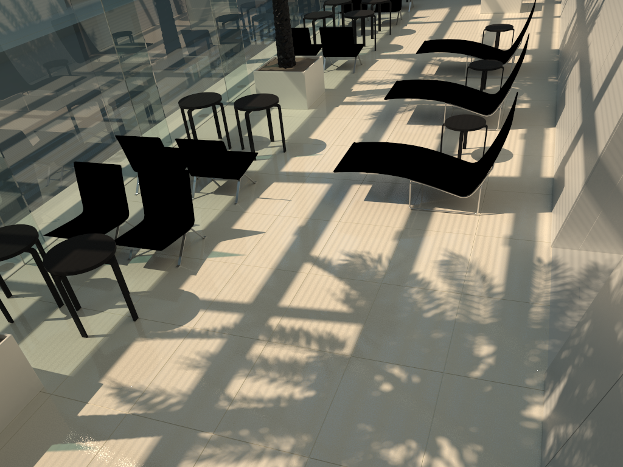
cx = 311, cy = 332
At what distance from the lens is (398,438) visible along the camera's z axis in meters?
4.06

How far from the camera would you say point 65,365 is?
5.03 metres

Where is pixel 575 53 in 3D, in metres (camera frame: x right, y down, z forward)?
(4.32, -4.56, 8.68)

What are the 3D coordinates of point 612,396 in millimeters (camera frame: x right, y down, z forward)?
(1702, 361, 2994)

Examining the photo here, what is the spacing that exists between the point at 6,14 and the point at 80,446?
15.9 ft

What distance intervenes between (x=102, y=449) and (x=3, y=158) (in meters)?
3.32

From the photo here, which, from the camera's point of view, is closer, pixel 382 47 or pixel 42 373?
pixel 42 373

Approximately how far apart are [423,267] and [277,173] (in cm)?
315

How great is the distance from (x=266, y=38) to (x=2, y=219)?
7801 mm

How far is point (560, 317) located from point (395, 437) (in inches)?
82.7

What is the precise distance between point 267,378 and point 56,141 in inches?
174

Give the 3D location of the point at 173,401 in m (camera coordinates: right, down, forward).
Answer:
(-1.19, 0.59, 4.57)

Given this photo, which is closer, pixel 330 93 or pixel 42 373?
pixel 42 373

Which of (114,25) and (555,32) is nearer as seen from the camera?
(114,25)

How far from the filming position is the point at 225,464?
13.2 ft

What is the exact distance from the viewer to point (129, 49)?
728 centimetres

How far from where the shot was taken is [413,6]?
15.4 m

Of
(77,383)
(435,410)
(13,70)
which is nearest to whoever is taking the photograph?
(435,410)

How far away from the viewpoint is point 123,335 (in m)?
5.29

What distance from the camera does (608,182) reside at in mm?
5147

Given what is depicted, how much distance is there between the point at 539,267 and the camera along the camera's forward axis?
217 inches

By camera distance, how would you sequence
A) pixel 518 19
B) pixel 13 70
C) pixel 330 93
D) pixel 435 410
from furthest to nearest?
pixel 518 19
pixel 330 93
pixel 13 70
pixel 435 410

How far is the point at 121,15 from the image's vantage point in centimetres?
700
